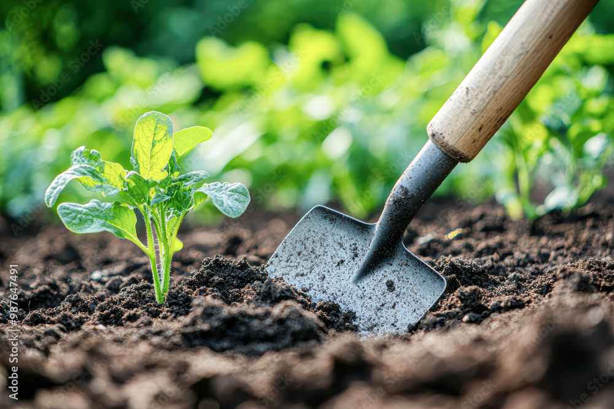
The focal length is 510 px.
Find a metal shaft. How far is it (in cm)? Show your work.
Pixel: (406, 204)
Endpoints: (354, 282), (440, 149)
Apparent size = √((440 − 354)² + (282 − 149)²) = 158 px
Actual size ≈ 11.1 cm
Distance = focal length × actual size ÷ apparent size = 510 × 11.1 ÷ 158 = 35.8 cm
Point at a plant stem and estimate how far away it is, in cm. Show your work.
Pixel: (153, 257)
Endpoints: (145, 212), (160, 303)
Apparent size = √((160 − 145)² + (303 − 212)²) = 92 px
Actual size ≈ 5.8 cm
Distance = focal length × actual size ÷ apparent size = 510 × 5.8 ÷ 92 = 32.2 cm
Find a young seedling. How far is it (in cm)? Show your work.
Pixel: (146, 192)
Endpoints: (45, 202), (240, 183)
Apparent size = √((240 − 45)² + (202 − 183)²) = 196 px
Actual size ≈ 12.0 cm
Distance = focal length × actual size ÷ apparent size = 510 × 12.0 ÷ 196 = 31.2 cm
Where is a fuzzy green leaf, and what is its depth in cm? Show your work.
Pixel: (99, 218)
Endpoints: (58, 212), (136, 224)
Apparent size = √((136 − 58)² + (224 − 212)²) = 79 px
Actual size ≈ 4.8 cm
Distance = focal length × actual size ÷ apparent size = 510 × 4.8 ÷ 79 = 31.0 cm
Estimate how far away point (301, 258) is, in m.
0.380
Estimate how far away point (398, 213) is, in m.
0.363
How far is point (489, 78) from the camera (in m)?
0.317
